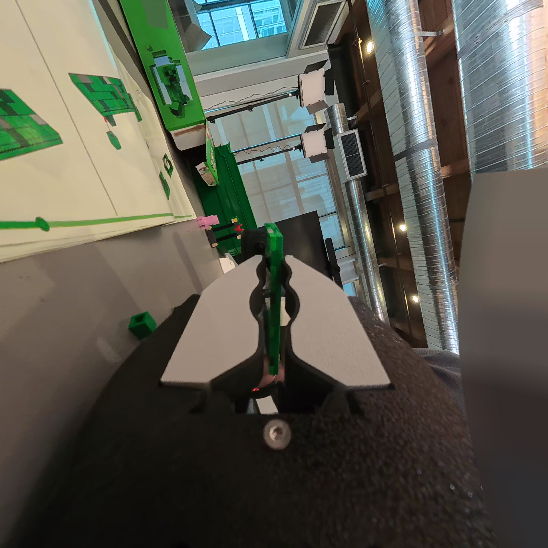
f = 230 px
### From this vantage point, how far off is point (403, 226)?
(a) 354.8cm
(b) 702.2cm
(a)

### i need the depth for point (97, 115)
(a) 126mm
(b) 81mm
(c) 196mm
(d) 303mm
(a)

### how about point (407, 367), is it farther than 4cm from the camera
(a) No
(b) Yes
(b)

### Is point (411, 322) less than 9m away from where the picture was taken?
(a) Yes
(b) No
(a)

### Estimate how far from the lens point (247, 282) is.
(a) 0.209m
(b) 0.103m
(b)

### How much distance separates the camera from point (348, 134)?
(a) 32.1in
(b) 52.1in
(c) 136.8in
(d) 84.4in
(c)

